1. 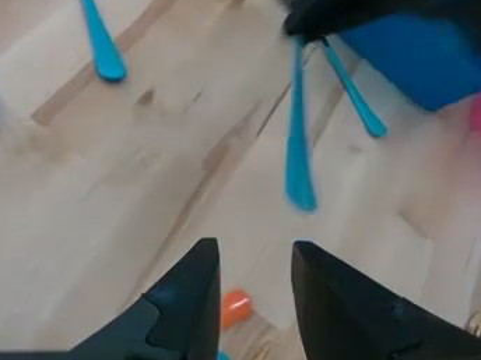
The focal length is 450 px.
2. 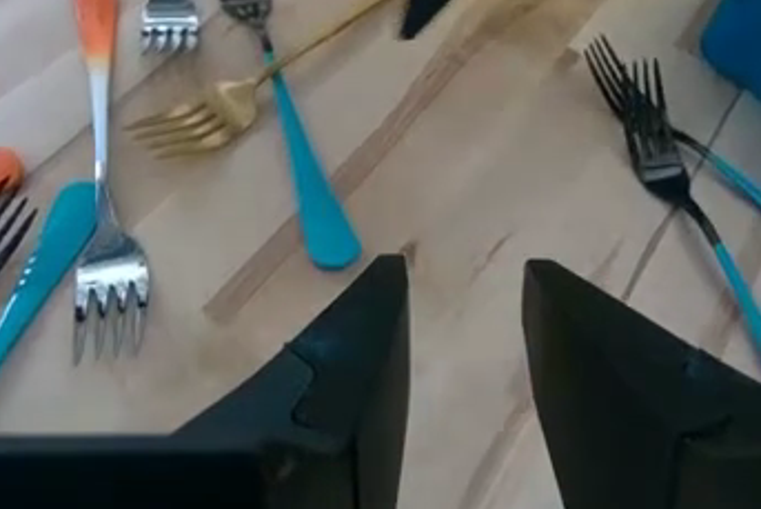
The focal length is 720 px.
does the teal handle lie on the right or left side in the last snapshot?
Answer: Left.
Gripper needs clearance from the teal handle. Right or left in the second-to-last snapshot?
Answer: Right.
